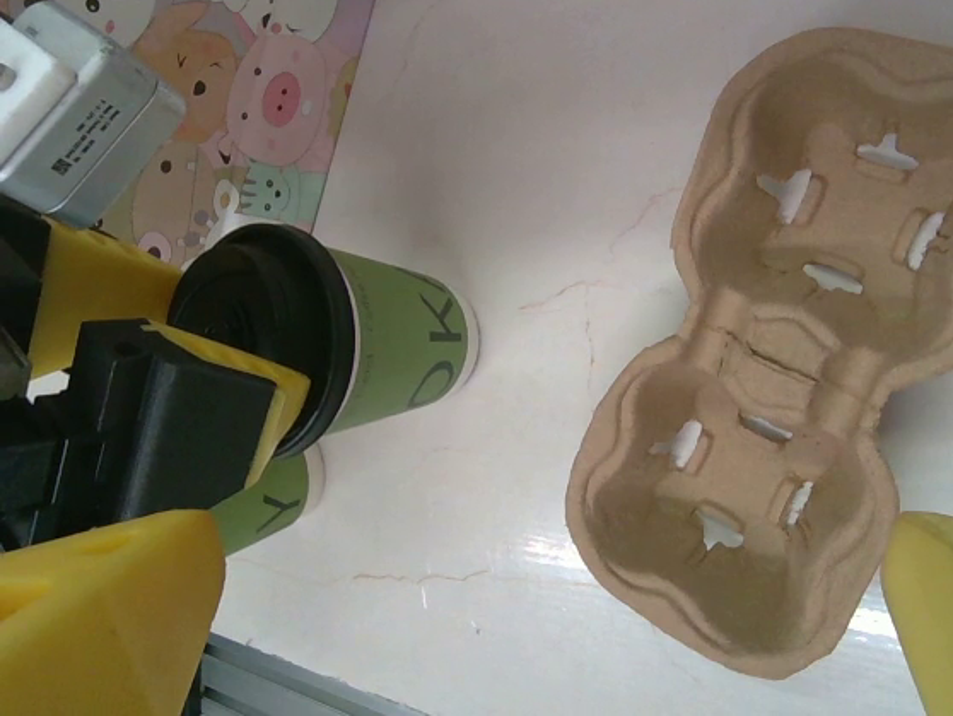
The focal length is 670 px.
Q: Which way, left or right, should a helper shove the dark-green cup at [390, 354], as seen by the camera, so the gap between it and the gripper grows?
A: Left.
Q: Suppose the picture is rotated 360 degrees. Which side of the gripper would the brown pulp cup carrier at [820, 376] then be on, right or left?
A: Right.
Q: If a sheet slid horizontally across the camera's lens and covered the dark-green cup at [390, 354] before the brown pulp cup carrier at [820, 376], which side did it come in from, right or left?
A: Left.
